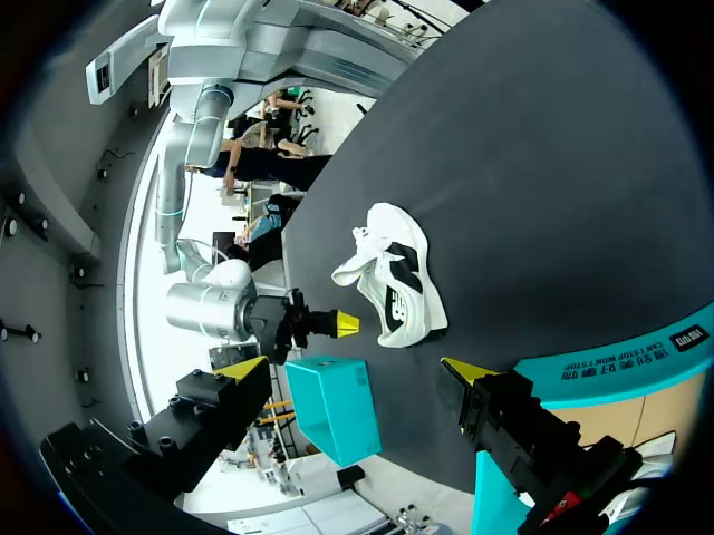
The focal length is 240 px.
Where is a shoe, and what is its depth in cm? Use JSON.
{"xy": [387, 262], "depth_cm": 39.5}
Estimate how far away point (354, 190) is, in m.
0.631
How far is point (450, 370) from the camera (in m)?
0.085
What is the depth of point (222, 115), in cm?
48.5
